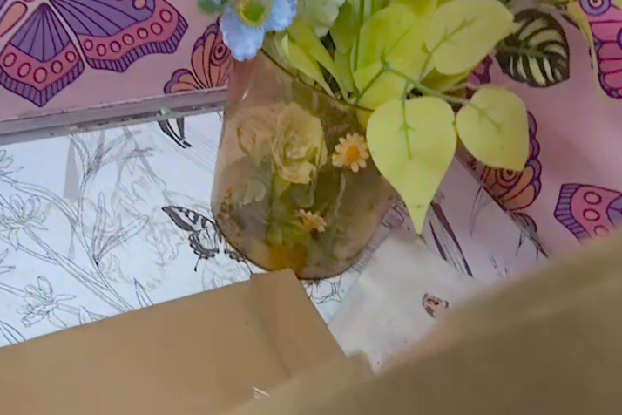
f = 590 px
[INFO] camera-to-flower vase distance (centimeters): 41.7
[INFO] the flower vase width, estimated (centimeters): 13.7
